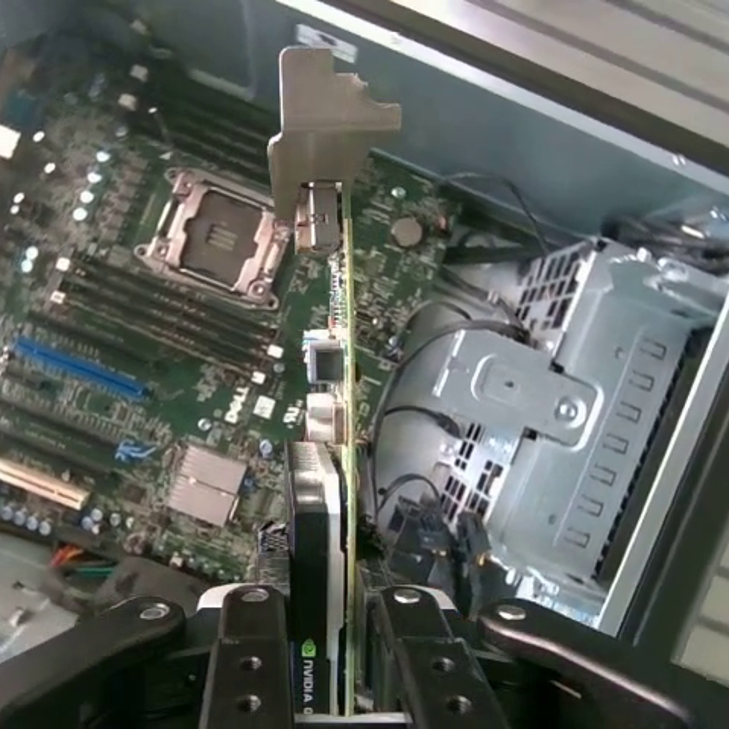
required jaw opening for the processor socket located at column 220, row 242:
0.084 meters
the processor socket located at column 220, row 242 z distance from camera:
0.401 meters
